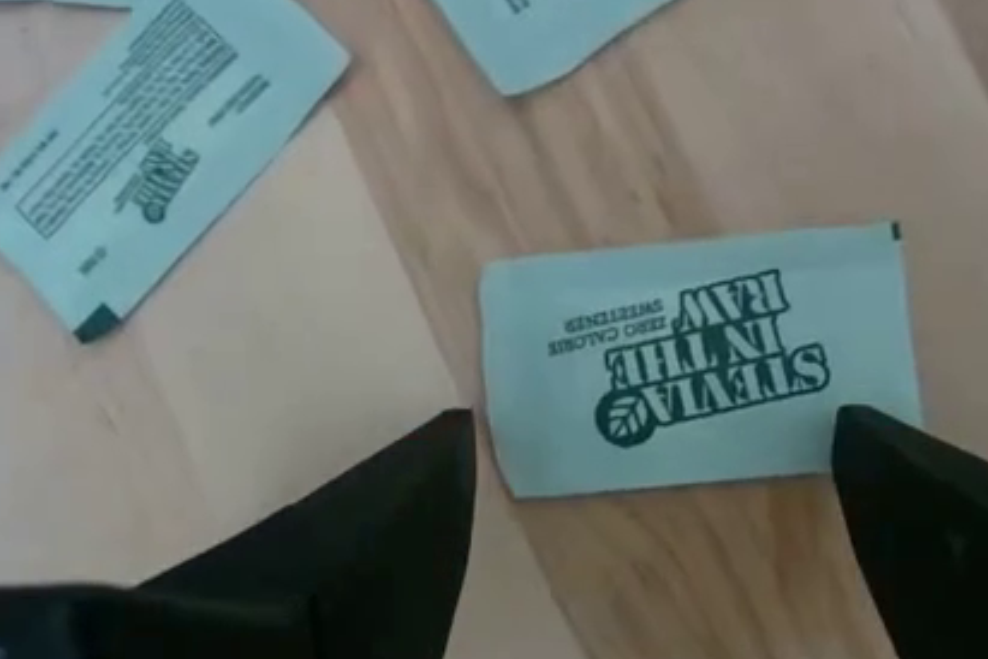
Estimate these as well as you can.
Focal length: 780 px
[request] If each object's y is its pixel distance from the top edge of the image, which is farther from zero, the green-and-white Stevia sachet located at (679, 352) or the packet located at (157, 135)?
[reply] the green-and-white Stevia sachet
[request] The packet located at (157, 135) would fall on which page of a book spread, right or left, if the image is printed as-is?
[reply] left
[request] If the image were flipped left-to-right, on which side of the packet located at (157, 135) would the green-and-white Stevia sachet located at (679, 352) be, right or left?
[reply] left
[request] Suppose a robot must pull the green-and-white Stevia sachet located at (679, 352), not push it, so it lines up with the image centre. Which side of the green-and-white Stevia sachet located at (679, 352) should the gripper hold, left or right?
[reply] left
